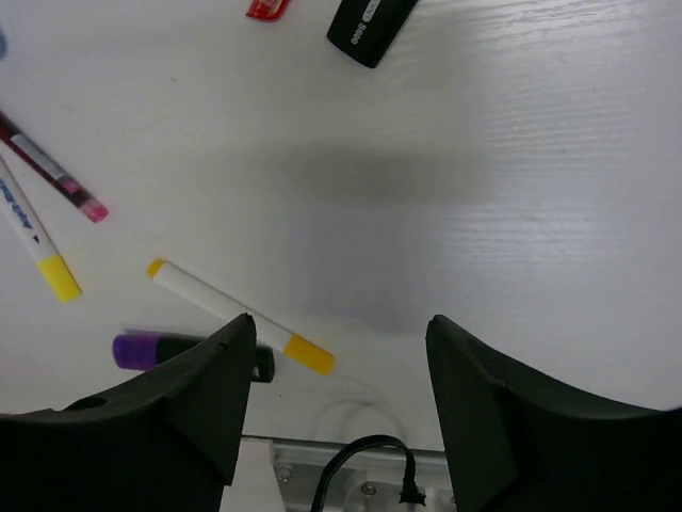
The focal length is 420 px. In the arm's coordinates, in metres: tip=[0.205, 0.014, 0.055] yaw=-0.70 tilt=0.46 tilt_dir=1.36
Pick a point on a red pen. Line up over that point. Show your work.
Red pen: pixel (13, 138)
Spot straight below the gripper: (374, 241)
Offset right in the image ≈ -0.195 m
Offset up in the image ≈ 0.048 m
Image right, in the arm's axes = (cos(yaw), sin(yaw)) = (cos(-0.70), sin(-0.70)) = (0.765, -0.644)
Image up, in the arm's axes = (-sin(yaw), cos(yaw)) = (0.644, 0.765)
Move = offset right × image right + offset up × image up = -0.195 × (0.765, -0.644) + 0.048 × (0.644, 0.765) = (-0.118, 0.162) m
New position = tip + move = (0.205, 0.014) + (-0.118, 0.162) = (0.087, 0.176) m
Distance to move = √((-0.118)² + 0.162²) = 0.200 m
Already lined up (within 0.02 m)? 0.200 ≥ 0.02, so no
